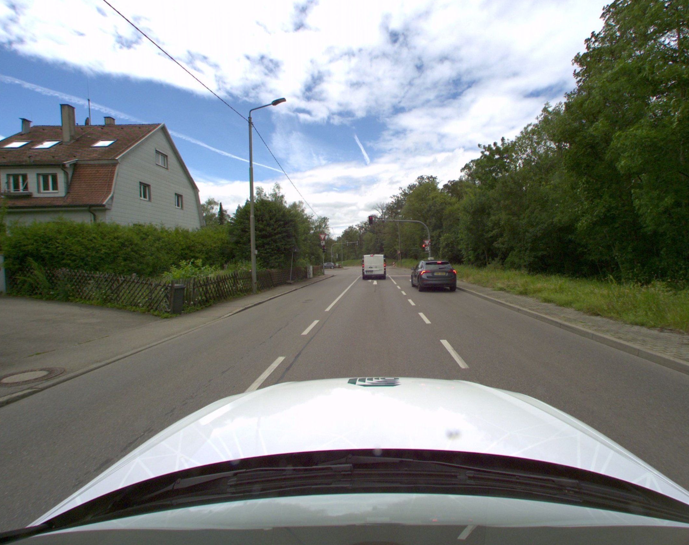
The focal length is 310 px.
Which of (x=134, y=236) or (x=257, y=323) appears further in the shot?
(x=134, y=236)

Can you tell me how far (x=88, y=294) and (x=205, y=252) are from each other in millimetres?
8010

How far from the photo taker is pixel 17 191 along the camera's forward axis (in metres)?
19.9

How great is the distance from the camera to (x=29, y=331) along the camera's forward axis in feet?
25.1

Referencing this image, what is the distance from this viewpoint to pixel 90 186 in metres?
20.3

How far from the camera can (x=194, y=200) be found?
99.2 feet

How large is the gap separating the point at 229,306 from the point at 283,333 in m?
5.32

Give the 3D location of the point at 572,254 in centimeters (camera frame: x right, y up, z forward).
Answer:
(1704, 131, 2198)

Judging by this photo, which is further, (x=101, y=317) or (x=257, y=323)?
(x=101, y=317)

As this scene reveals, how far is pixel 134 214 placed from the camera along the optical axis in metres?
22.4

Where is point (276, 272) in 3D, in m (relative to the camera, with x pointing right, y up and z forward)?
(-3.99, 0.00, 19.24)

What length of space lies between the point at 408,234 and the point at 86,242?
53147 mm

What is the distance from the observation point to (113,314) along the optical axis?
32.2ft

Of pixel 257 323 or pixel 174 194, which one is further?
pixel 174 194

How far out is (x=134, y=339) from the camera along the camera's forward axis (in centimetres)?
743

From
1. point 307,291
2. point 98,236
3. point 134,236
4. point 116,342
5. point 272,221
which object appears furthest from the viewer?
point 272,221

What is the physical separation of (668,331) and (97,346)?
11051mm

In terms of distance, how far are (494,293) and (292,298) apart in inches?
333

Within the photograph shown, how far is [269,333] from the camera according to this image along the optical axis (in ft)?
23.4

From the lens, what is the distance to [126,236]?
1346 centimetres

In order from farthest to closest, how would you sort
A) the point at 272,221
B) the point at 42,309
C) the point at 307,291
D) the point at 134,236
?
1. the point at 272,221
2. the point at 307,291
3. the point at 134,236
4. the point at 42,309

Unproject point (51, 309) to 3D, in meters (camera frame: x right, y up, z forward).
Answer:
(-8.62, -1.05, 10.12)

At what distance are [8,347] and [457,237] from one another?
36184 mm
